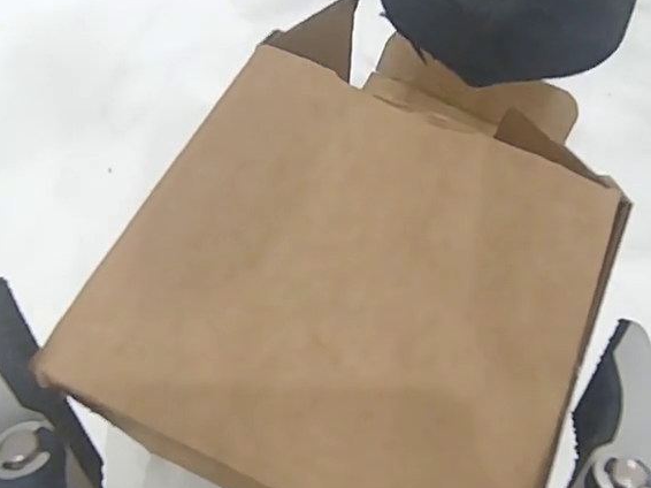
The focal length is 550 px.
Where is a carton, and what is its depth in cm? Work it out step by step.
Position in the image: (331, 328)
Edges: (165, 171), (560, 425)
Size in pixels = √((560 - 165)² + (425 - 171)²) = 470 px
Physical size ≈ 8.1 cm
Distance from the camera = focal length · physical size / size in pixels = 550 · 8.1 / 470 = 9.5 cm
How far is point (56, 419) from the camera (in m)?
0.09
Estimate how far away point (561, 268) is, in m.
0.10
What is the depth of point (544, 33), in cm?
12.6
